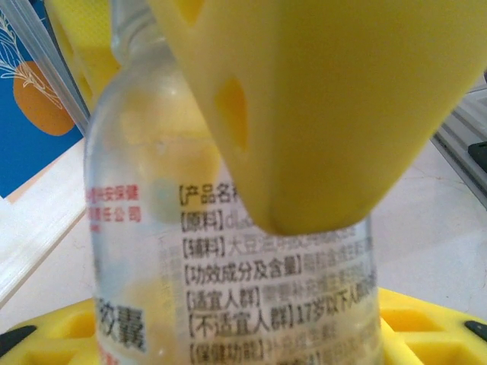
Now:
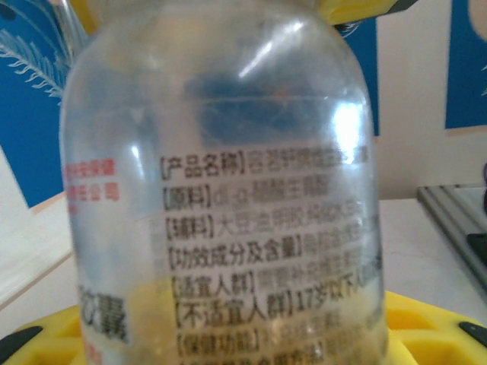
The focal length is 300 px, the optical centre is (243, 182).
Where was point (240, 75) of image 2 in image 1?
out of view
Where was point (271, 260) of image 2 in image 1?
moved
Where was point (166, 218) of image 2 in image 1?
moved
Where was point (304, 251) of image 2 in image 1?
moved
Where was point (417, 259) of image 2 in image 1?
[418, 181]
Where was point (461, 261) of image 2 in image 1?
[464, 175]
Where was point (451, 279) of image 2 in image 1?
[456, 196]
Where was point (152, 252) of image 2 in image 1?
moved
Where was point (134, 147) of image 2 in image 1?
moved
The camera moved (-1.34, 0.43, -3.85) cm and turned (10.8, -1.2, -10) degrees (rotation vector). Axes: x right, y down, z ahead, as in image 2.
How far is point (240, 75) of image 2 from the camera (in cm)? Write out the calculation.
Same point in image 1: out of view, so can't triangulate
Depth by eye: about 5.2 cm
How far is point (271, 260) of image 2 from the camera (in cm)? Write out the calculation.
Same point in image 1: it moved, so can't triangulate
Depth by eye: about 5.0 cm
